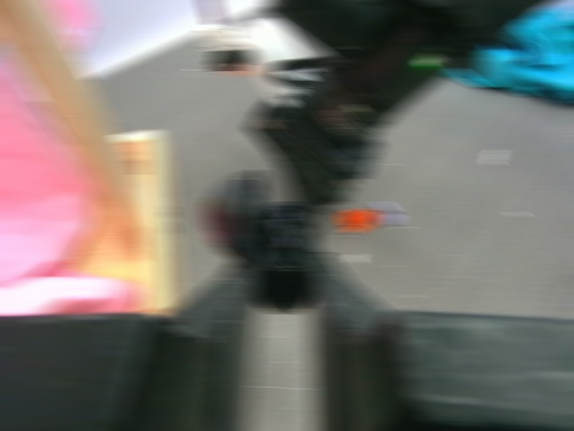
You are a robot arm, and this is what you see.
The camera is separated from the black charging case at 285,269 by 111 mm.
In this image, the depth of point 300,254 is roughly 116 mm.
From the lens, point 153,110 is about 497 mm away.
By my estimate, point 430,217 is 365 mm from the camera.
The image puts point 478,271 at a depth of 324 mm.
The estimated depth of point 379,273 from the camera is 324 mm.
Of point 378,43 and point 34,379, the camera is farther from point 378,43.
